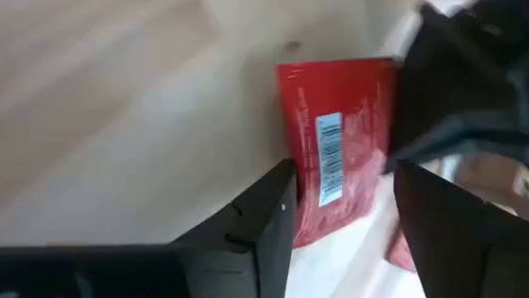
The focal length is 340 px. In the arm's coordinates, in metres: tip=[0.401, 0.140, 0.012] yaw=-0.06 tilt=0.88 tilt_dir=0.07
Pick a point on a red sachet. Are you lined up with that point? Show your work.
Red sachet: at (337, 92)
Where the gripper would land if it went straight down: (313, 160)
Offset right in the image ~ 0.013 m
Offset up in the image ~ 0.023 m
Image right, in the arm's axes = (cos(yaw), sin(yaw)) = (cos(-0.06), sin(-0.06)) = (0.998, -0.060)
Image up, in the arm's axes = (-sin(yaw), cos(yaw)) = (0.060, 0.998)
Move = offset right * image right + offset up * image up = 0.013 * (0.998, -0.060) + 0.023 * (0.060, 0.998) = (0.014, 0.022) m
New position = tip + move = (0.401, 0.140) + (0.014, 0.022) = (0.415, 0.162) m
Length of the move = sqrt(0.014**2 + 0.022**2) = 0.026 m
Lined up (within 0.02 m)? 0.026 >= 0.02, so no
